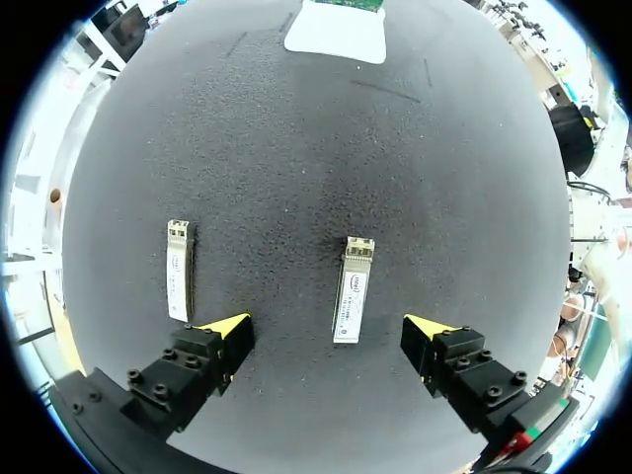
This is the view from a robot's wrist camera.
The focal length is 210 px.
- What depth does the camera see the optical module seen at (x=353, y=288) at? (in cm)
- 10.3 centimetres.
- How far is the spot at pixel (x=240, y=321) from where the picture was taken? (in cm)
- 9.3 centimetres.
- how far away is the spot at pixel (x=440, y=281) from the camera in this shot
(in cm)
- 11.7 centimetres.
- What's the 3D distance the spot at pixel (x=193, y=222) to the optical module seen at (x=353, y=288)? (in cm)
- 9.6 centimetres.
